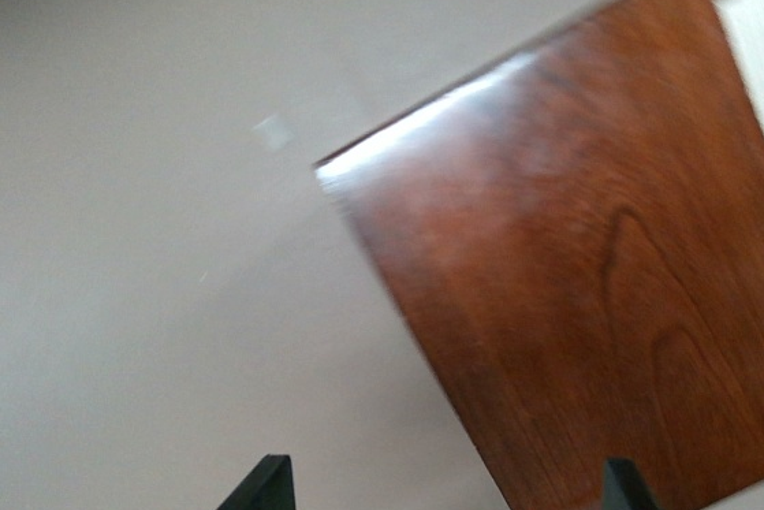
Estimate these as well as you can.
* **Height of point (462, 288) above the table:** 21 cm
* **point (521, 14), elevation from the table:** 0 cm
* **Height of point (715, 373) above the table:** 21 cm
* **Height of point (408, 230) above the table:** 21 cm
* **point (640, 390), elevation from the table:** 21 cm
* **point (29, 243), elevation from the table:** 0 cm
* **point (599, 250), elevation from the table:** 21 cm
